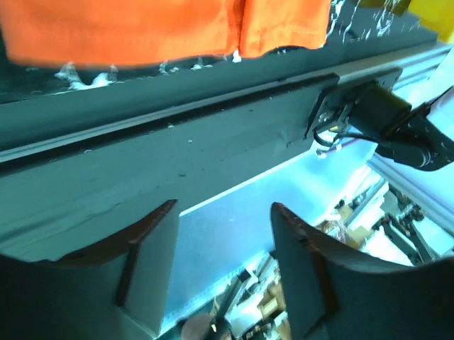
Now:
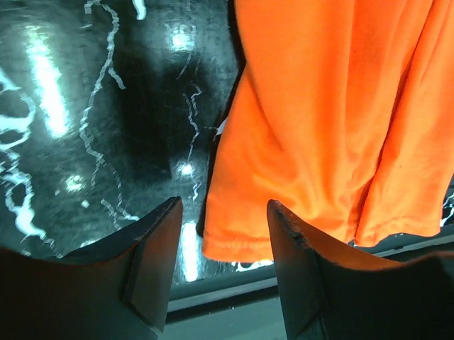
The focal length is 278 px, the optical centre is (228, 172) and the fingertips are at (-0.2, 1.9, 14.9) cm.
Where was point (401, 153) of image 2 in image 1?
out of view
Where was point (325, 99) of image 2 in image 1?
out of view
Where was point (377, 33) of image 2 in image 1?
out of view
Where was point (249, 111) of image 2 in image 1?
out of view
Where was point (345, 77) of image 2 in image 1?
out of view
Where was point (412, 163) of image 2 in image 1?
out of view
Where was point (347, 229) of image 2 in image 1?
[228, 32]
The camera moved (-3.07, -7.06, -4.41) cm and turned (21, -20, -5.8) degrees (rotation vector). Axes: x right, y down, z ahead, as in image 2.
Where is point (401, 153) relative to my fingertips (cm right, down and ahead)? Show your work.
In image 1: out of view, so can't triangulate
Depth by eye ≈ 19.8 cm
Right of the camera ≈ 12.6 cm
Down from the camera ≈ -1.4 cm
From the fingertips = (right, down, depth) − fingertips = (12.6, -1.4, 19.8) − (-0.2, 1.9, 14.9) = (12.8, -3.3, 4.9) cm
Between the fingers? no
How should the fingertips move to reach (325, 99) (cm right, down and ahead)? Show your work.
In image 1: out of view, so can't triangulate
Depth by eye ≈ 15.5 cm
Right of the camera = (x − centre x) × depth ÷ focal length = (325 − 228) × 15.5 ÷ 278 = 5.4 cm
Down from the camera = (y − centre y) × depth ÷ focal length = (99 − 172) × 15.5 ÷ 278 = -4.1 cm
From the fingertips = (right, down, depth) − fingertips = (5.4, -4.1, 15.5) − (-0.2, 1.9, 14.9) = (5.6, -6.0, 0.6) cm
Between the fingers? no
